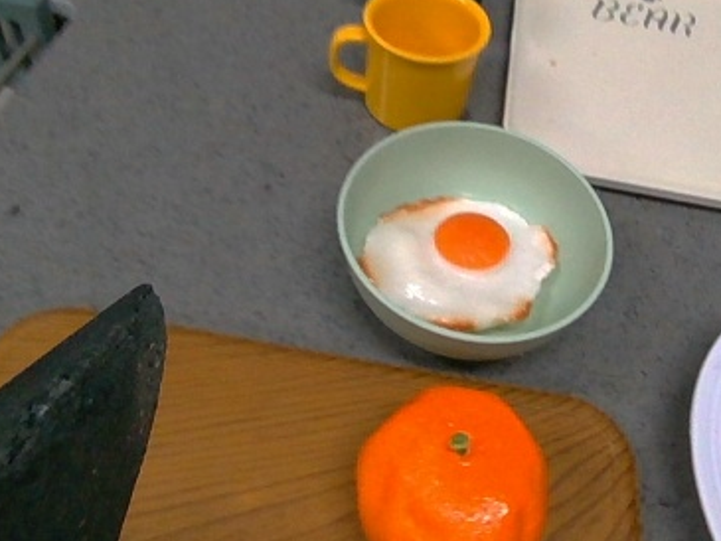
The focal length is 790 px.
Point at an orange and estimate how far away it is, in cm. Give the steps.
Pixel: (453, 488)
Endpoints: (356, 490), (548, 490)
Size in pixels = 548 - 356 = 192 px
Actual size: about 7.1 cm
Distance from the camera = focal length * actual size / size in pixels = 790 * 7.1 / 192 = 29.2 cm
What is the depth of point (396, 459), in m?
0.288
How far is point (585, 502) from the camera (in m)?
0.338
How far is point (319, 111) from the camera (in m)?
0.507
